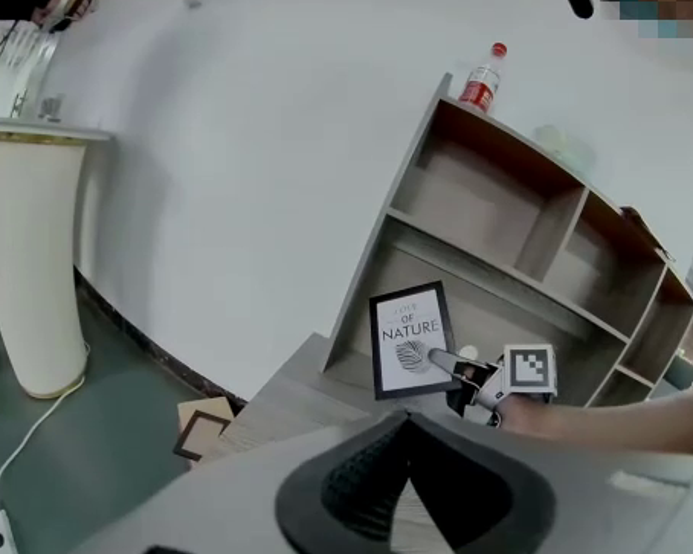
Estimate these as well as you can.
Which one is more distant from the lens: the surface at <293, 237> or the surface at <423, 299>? surface at <293, 237>
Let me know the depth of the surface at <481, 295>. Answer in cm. 46.6
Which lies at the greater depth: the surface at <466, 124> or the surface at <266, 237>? surface at <266, 237>
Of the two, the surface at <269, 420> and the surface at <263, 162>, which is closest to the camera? surface at <269, 420>
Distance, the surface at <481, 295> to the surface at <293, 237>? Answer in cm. 46.2
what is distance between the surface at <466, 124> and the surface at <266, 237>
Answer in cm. 49.8
